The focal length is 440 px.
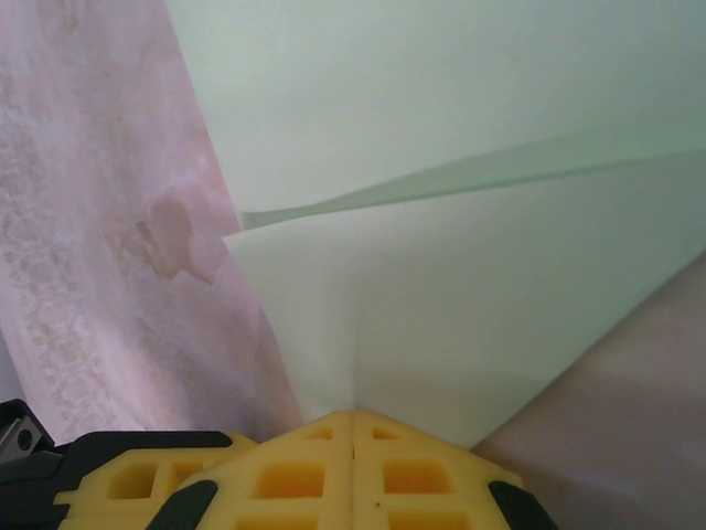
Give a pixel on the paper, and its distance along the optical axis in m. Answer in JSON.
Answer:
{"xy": [474, 287], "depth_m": 0.066}

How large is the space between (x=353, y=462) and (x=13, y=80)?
0.750ft

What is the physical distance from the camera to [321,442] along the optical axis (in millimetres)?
75

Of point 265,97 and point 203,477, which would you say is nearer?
point 203,477

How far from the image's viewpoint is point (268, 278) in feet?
0.335

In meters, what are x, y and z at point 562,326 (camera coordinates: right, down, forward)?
(0.028, 0.008, 0.058)

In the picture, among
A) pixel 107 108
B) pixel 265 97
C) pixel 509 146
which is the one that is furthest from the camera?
pixel 107 108

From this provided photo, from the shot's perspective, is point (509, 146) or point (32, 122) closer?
point (509, 146)

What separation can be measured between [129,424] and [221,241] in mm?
167

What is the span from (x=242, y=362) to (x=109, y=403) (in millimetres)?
170

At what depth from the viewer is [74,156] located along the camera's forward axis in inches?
6.67

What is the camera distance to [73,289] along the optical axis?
229 millimetres

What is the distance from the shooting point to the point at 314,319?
0.095m

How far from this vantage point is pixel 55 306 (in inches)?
10.60

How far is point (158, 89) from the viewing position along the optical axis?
11.2 cm

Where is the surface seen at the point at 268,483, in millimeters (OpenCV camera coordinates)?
(-14, 35, 70)

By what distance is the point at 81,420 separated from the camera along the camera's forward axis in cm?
31.9

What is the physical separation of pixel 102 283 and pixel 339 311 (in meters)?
0.149
